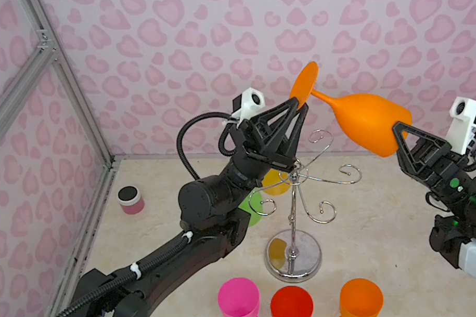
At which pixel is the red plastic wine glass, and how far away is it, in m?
(291, 309), 0.785 m
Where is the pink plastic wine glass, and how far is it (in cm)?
(239, 300), 79.3 cm
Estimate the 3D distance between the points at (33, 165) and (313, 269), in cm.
71.1
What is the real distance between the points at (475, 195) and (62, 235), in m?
0.985
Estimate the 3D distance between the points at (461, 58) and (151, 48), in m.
0.801
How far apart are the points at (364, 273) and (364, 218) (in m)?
0.173
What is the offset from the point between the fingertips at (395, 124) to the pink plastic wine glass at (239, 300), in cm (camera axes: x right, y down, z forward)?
-24.5, 32.0, 23.0
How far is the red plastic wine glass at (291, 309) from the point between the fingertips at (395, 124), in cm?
42.7
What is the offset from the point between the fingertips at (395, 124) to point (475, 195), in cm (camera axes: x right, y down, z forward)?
12.1, 10.3, 0.8
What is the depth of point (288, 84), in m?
1.077
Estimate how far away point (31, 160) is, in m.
0.904
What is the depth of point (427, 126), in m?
1.188
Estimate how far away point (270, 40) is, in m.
0.979
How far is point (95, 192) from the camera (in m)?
1.200
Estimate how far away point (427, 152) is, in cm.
57.1
